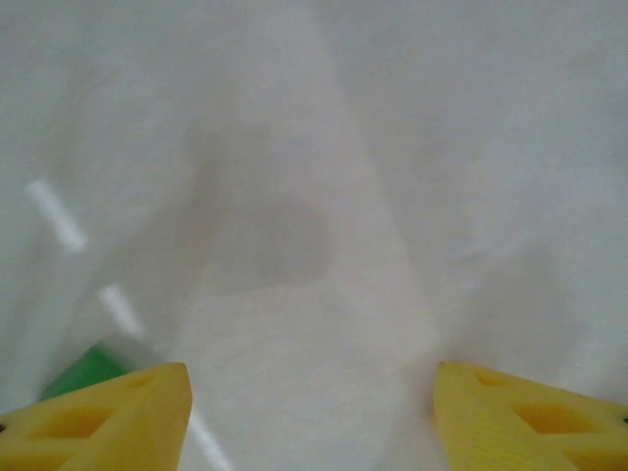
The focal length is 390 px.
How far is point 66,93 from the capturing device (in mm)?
130

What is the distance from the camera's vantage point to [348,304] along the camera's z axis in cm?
16.7

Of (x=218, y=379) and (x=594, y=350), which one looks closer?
(x=218, y=379)

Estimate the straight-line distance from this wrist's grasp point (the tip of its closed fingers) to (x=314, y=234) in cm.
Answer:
7.4

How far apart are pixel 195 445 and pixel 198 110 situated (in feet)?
0.459

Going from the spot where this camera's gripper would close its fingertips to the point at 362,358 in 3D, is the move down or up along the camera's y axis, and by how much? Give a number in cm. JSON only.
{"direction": "down", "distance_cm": 2.0}

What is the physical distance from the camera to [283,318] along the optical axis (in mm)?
162

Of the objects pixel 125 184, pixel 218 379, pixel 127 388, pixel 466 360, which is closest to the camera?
pixel 127 388

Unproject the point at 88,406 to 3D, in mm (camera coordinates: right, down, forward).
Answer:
(-40, 31, 70)

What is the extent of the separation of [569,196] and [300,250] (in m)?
0.129

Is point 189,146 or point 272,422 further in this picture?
point 272,422

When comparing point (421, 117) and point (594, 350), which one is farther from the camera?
point (594, 350)

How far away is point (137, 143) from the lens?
0.137 metres

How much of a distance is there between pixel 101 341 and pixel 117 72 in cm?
10.1

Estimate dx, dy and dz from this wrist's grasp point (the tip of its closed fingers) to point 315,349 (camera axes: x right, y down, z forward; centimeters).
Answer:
(0.2, 1.4, 7.6)

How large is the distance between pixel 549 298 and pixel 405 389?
8.4 cm

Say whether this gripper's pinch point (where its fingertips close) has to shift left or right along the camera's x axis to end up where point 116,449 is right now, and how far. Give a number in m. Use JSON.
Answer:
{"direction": "left", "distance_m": 0.031}

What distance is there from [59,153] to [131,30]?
49 mm

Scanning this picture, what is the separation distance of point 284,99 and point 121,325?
10.7 centimetres

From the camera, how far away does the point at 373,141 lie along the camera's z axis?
0.154 metres

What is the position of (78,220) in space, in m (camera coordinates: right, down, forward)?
(-0.083, -0.006, 0.139)

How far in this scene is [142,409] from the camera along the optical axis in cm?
6.9

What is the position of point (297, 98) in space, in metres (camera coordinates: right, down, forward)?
(-0.004, -0.052, 0.145)

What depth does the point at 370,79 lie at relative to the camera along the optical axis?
149 millimetres

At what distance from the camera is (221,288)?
0.507 feet

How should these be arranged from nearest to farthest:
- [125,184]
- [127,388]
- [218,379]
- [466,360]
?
[127,388] → [125,184] → [218,379] → [466,360]

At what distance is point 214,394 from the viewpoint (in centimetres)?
16.3
